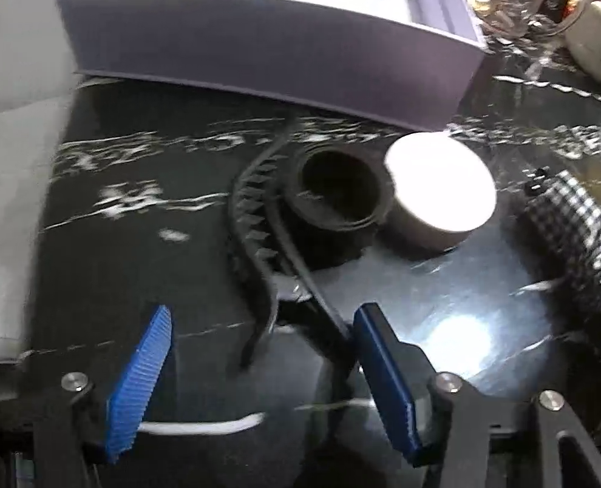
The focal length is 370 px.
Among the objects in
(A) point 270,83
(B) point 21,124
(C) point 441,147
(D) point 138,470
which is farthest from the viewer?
(B) point 21,124

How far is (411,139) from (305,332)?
0.301ft

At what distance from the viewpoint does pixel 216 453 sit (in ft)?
0.36

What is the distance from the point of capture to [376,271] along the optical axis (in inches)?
5.79

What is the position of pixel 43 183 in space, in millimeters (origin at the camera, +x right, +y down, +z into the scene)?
(-391, -85, 466)

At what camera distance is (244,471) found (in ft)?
0.35

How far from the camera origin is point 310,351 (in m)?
0.13

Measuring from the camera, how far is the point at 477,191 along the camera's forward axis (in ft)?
0.47

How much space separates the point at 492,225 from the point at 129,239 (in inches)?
6.49

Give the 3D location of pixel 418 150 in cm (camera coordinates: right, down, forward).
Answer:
(5.1, -3.9, 15.0)

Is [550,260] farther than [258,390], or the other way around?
[550,260]

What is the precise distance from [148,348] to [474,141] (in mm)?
191

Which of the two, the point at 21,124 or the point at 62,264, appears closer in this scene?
the point at 62,264

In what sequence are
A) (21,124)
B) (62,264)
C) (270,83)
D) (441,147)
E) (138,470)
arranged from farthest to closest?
(21,124) → (270,83) → (441,147) → (62,264) → (138,470)

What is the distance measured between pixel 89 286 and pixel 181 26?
0.422 feet

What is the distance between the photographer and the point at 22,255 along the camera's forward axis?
16.15 inches

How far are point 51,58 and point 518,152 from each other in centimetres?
73.1

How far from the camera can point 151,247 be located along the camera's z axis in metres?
0.14

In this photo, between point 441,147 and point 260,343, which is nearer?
point 260,343

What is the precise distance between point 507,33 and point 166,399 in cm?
37.0

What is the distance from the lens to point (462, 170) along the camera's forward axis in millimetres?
148

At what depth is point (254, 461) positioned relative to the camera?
109mm

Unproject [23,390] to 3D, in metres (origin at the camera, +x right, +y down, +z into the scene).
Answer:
(-0.103, 0.060, 0.106)
